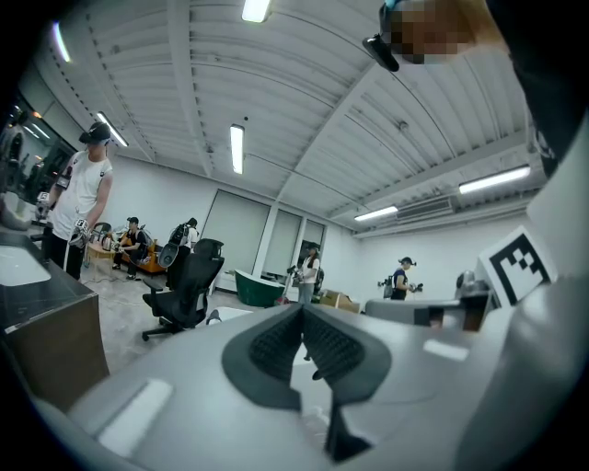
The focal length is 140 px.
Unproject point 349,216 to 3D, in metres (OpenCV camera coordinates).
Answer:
(1.513, -0.540, 3.848)

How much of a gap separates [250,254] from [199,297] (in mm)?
2450

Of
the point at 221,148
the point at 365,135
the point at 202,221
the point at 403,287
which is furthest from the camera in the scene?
the point at 202,221

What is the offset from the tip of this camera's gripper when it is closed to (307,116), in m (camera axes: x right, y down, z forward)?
(0.125, -1.515, 1.280)

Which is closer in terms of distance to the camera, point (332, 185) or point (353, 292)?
point (332, 185)

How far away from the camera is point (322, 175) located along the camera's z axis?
249.9cm

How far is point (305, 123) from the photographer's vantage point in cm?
150.6

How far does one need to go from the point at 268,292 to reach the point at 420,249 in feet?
11.842

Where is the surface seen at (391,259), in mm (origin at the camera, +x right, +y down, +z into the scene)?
(2538, 663, 3274)

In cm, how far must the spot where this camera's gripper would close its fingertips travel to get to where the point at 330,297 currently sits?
320.2

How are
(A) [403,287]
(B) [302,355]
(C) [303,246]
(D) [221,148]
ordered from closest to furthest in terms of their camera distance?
1. (B) [302,355]
2. (A) [403,287]
3. (D) [221,148]
4. (C) [303,246]

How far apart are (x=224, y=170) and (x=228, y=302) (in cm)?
295.6

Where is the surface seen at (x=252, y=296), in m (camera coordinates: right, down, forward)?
(-0.905, 1.259, 2.626)

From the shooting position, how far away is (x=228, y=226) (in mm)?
3288

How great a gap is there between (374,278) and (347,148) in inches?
135.82

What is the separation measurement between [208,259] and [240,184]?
107.78 inches

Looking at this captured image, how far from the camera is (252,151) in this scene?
2187 mm

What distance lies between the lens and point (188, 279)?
0.892 m

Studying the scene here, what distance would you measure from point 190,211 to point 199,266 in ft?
9.281

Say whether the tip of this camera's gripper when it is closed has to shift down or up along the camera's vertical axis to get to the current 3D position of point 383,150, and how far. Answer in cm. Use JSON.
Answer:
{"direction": "up", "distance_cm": 124.3}

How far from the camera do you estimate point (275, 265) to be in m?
3.627

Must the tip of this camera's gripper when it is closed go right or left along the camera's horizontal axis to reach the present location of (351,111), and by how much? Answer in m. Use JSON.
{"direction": "right", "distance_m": 0.604}

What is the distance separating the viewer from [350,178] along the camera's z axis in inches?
93.34

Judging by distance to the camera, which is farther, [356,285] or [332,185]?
[356,285]

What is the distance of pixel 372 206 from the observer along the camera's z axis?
2948mm

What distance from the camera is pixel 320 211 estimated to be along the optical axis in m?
3.987
